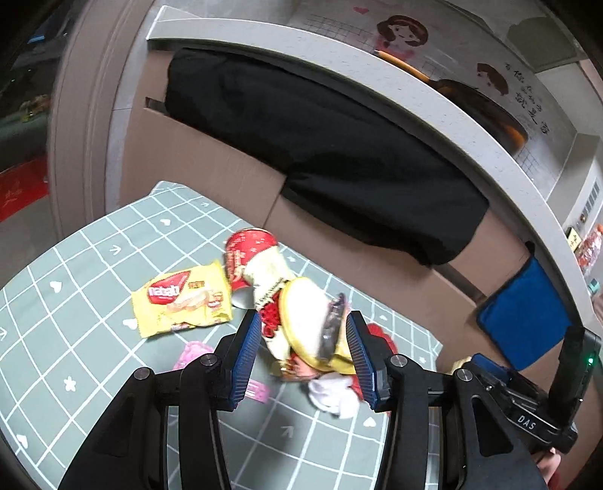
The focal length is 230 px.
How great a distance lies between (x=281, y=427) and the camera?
6.94 inches

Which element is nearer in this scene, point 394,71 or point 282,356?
point 282,356

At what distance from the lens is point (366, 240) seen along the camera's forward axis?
367 mm

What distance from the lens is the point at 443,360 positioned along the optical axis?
1.418 ft

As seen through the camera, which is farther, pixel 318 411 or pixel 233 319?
pixel 233 319

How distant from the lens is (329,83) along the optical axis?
0.918 feet

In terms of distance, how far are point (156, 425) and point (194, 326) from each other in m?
0.172

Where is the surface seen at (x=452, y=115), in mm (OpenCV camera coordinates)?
(205, -189, 224)

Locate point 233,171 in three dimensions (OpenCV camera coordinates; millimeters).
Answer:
(-126, -154, 396)

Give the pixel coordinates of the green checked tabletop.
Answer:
(94, 264)

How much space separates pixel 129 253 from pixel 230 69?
33.7 centimetres

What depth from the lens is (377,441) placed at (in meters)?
0.195

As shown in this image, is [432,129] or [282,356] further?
[432,129]

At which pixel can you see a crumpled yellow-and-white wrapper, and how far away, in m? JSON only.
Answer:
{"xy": [305, 320], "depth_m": 0.214}

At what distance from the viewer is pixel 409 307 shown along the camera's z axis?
1.327 feet

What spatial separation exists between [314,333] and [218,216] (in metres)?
0.271

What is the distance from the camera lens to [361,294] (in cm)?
40.2

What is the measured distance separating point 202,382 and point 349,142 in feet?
1.058

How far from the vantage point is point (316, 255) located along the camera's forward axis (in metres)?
0.418
